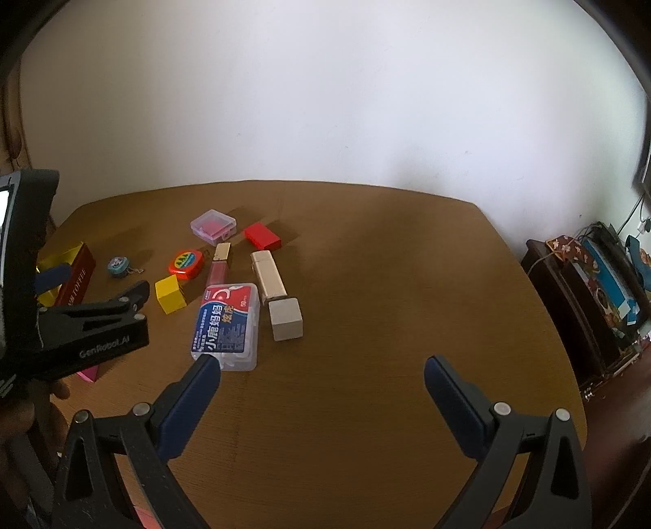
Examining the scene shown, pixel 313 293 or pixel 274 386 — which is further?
pixel 313 293

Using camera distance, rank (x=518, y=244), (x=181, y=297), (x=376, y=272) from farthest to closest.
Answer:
(x=518, y=244)
(x=376, y=272)
(x=181, y=297)

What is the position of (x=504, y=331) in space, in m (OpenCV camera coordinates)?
(0.251, 0.076, 0.272)

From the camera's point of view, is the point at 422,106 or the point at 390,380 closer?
the point at 390,380

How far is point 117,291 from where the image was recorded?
0.964 ft

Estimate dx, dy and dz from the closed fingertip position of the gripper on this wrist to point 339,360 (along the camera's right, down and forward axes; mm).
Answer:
(15, 51, 117)

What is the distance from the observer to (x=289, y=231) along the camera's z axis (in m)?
0.396

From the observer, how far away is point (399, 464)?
16.9 cm

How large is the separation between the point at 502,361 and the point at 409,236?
0.818 feet

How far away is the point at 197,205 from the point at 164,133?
0.227 meters

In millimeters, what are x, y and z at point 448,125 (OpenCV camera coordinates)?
(280, -335, 427)

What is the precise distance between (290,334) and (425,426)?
0.560 ft

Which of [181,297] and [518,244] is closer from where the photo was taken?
[181,297]

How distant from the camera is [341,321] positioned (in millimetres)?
281

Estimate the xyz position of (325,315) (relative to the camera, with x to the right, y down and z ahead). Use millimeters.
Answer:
(2, 45, 286)

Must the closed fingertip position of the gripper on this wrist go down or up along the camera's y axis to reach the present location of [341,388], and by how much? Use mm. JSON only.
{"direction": "down", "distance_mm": 74}

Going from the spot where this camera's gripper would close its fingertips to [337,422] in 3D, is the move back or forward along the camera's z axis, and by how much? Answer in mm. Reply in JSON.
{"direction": "forward", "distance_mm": 72}

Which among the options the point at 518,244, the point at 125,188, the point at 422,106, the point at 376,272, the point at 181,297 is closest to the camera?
the point at 181,297

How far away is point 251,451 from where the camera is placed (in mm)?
174

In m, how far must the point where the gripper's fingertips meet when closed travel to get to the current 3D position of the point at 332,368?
0.125

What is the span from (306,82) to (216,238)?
357mm

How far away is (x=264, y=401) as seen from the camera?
211 millimetres

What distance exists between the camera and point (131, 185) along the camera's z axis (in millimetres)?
512

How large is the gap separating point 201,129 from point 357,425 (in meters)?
0.611

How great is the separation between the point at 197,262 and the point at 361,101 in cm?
43.5

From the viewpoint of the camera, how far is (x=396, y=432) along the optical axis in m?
0.192

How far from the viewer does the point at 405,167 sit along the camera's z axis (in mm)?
507
